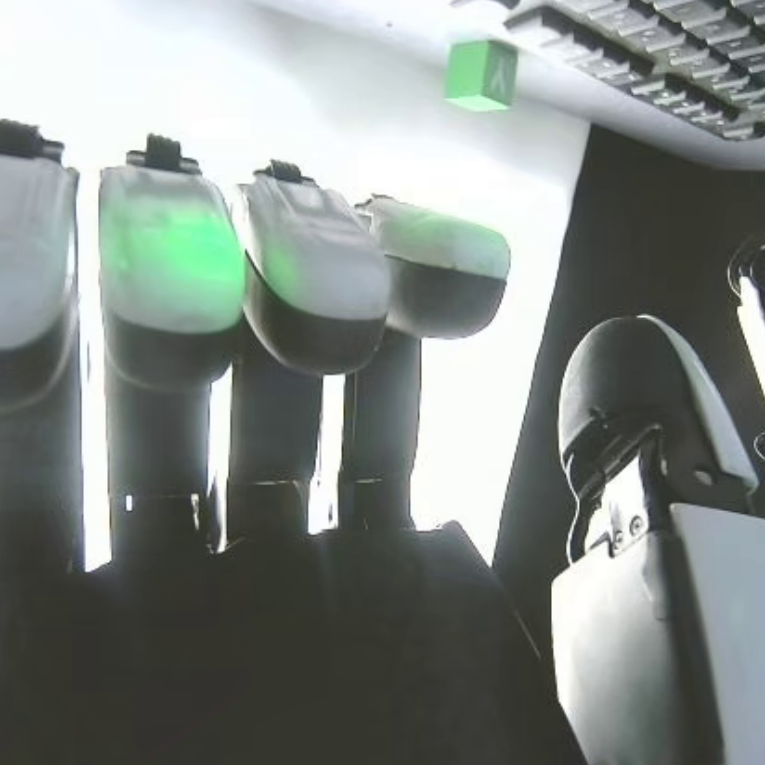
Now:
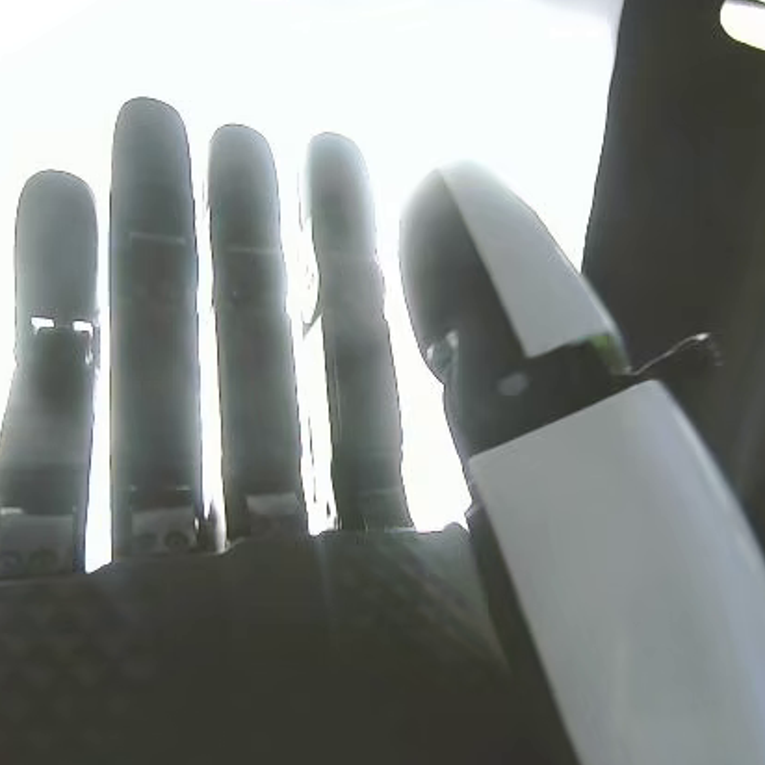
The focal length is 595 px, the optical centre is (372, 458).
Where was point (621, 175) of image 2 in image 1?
[570, 311]
